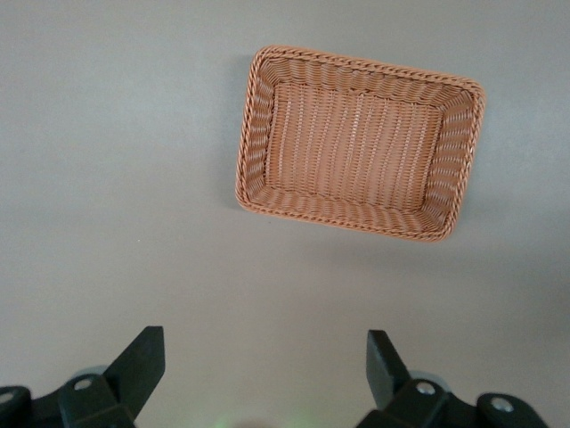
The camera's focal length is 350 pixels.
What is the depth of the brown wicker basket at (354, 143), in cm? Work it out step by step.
Real size ≈ 34.3 cm
Edge pixels: (243, 124), (471, 164)
Apparent size = √((471 - 243)² + (164 - 124)²) = 231 px
Distance = focal length × real size / apparent size = 350 × 34.3 / 231 = 52.0 cm
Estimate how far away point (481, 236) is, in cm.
59.4
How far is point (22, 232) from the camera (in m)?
0.61
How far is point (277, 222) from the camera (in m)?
0.60
